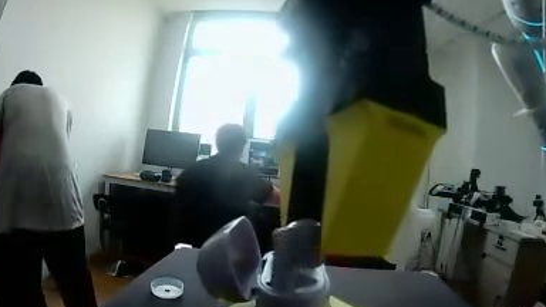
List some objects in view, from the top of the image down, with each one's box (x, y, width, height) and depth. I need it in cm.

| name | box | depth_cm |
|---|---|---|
| computer monitor | [142, 129, 58, 40] | 256.8 |
| computer monitor | [247, 139, 32, 37] | 275.1 |

